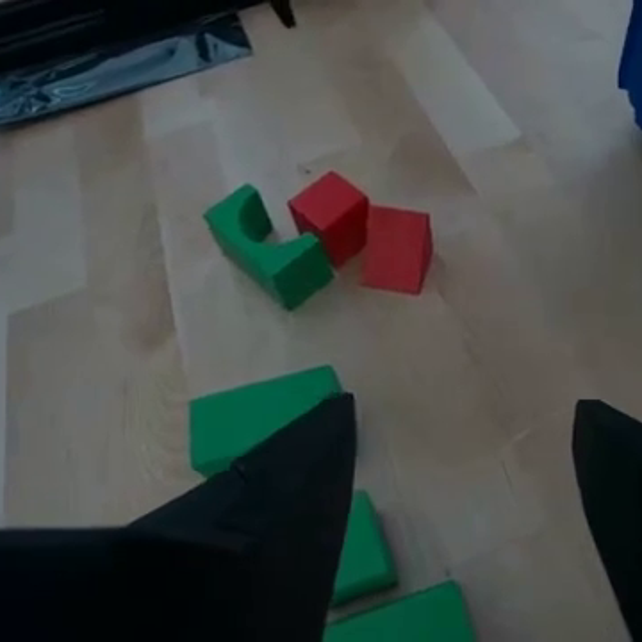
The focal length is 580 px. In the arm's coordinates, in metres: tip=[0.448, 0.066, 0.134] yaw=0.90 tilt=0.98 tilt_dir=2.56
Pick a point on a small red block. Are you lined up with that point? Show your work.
Small red block: at (398, 252)
Going straight down, the gripper lands at: (482, 576)
Gap right in the image ~ -0.030 m
Gap up in the image ~ 0.144 m
Image right, in the arm's axes = (cos(yaw), sin(yaw)) = (cos(0.90), sin(0.90)) = (0.622, 0.783)
Image up, in the arm's axes = (-sin(yaw), cos(yaw)) = (-0.783, 0.622)
Move = gap right * image right + gap up * image up = -0.030 * (0.622, 0.783) + 0.144 * (-0.783, 0.622) = (-0.131, 0.066) m
Goal = tip + move = (0.448, 0.066) + (-0.131, 0.066) = (0.317, 0.132) m
Distance to move = sqrt((-0.131)**2 + 0.066**2) = 0.147 m
Lined up (within 0.02 m)? 0.147 >= 0.02, so no
